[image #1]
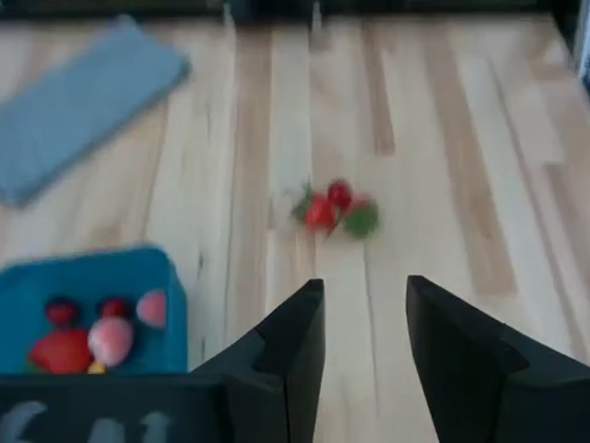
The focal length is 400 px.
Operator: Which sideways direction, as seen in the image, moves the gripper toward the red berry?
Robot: left
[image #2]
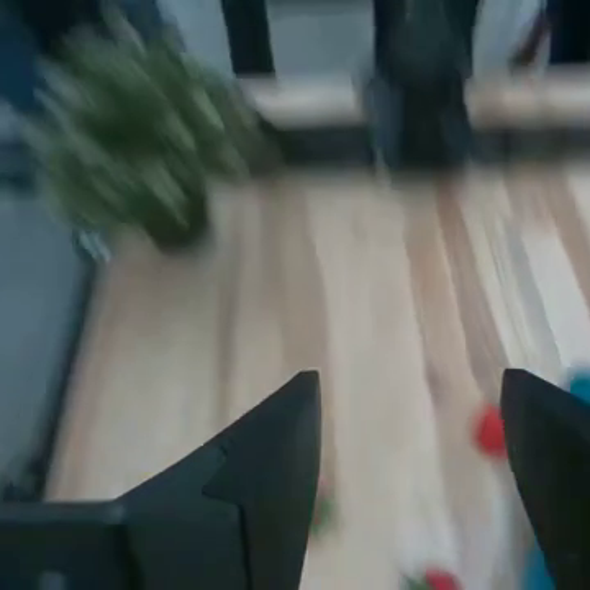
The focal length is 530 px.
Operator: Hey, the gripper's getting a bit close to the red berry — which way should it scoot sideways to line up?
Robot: right
